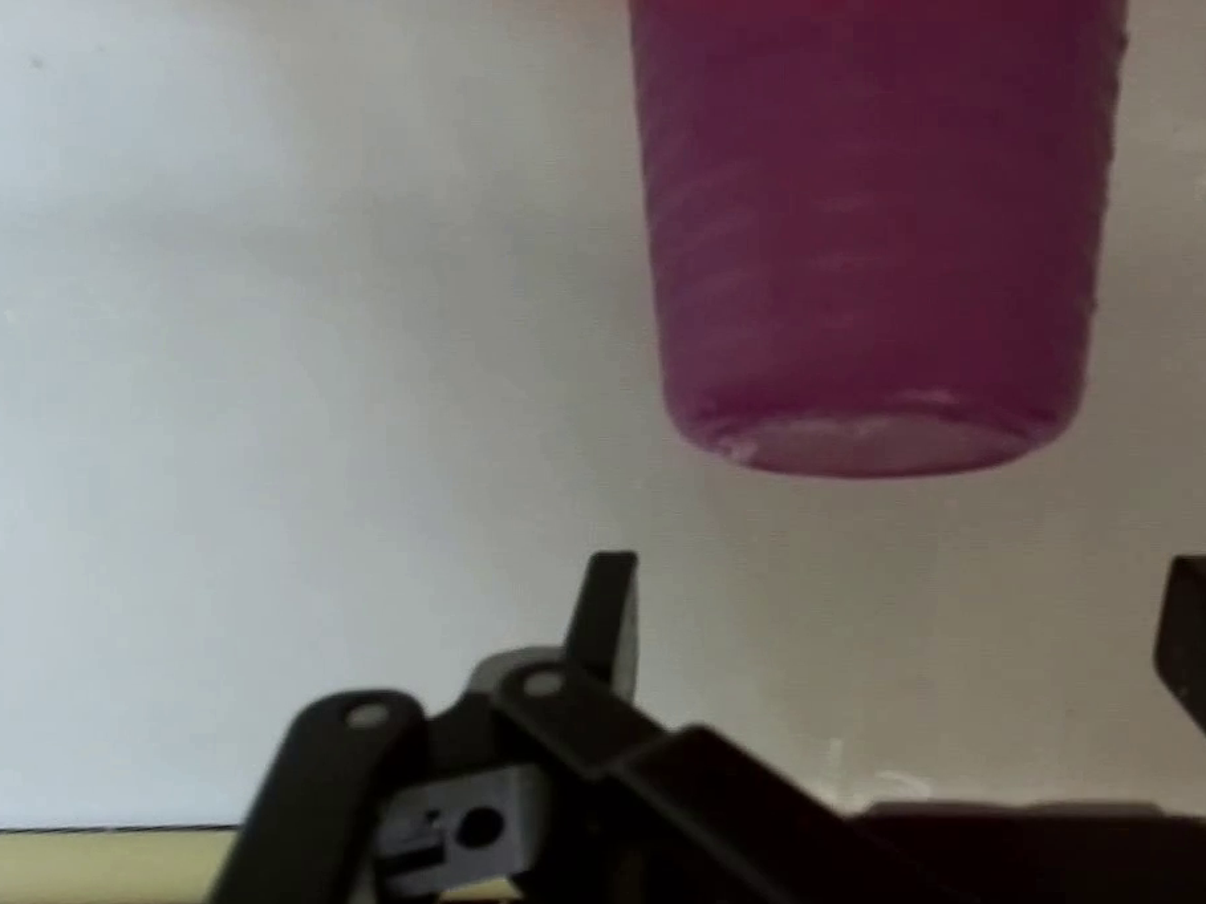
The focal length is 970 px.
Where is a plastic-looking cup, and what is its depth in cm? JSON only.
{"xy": [878, 238], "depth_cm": 11.1}
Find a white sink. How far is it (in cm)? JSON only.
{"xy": [252, 532], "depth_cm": 20.4}
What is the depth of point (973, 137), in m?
0.111
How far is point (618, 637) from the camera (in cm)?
12.9
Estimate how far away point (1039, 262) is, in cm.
11.5
